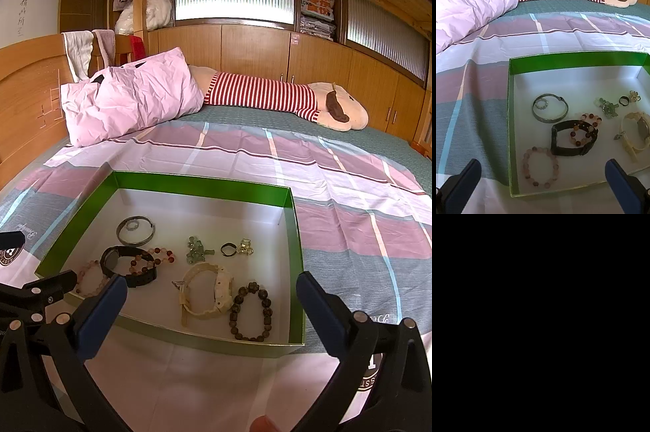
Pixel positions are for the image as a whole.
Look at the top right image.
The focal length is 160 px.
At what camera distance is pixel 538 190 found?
178mm

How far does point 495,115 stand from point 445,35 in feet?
1.303

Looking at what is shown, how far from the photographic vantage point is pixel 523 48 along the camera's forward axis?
1.265ft

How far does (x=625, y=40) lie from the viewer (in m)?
0.420

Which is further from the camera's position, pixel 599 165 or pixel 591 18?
pixel 591 18

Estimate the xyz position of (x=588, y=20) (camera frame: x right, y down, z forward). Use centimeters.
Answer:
(17.2, -33.2, 50.9)

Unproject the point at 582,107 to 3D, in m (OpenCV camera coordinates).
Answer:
(0.067, 0.000, 0.258)

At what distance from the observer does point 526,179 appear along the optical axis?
0.187 meters

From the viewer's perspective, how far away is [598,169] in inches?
7.57

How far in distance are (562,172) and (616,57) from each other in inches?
8.71

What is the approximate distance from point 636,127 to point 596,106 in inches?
3.14

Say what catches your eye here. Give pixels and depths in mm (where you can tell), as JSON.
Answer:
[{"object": "silver bangle", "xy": [550, 111]}, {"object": "black watch", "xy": [574, 141], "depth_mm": 218}, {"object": "pink bead bracelet", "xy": [541, 171]}, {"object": "pink pillow", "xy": [454, 14], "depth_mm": 414}, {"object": "striped sheet", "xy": [442, 117], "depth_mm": 258}, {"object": "green-walled box", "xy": [577, 61], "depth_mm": 255}]

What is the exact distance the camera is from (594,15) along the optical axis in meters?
0.548

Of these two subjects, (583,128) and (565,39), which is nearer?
(583,128)

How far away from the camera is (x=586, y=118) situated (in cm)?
23.9

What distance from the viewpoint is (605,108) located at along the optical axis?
250 mm

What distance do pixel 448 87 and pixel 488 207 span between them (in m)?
0.275

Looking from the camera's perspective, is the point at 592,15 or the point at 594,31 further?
the point at 592,15
